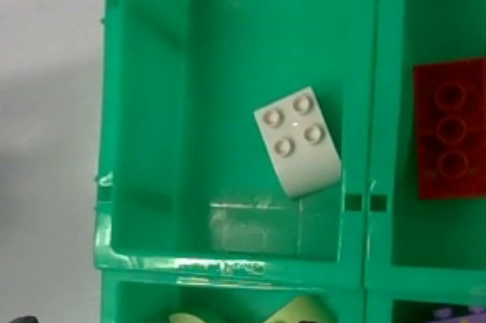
The white block has a width of 2.9 cm.
The green tray is at a depth of 35.6 cm.
In camera coordinates, the white block has a depth of 32.3 cm.
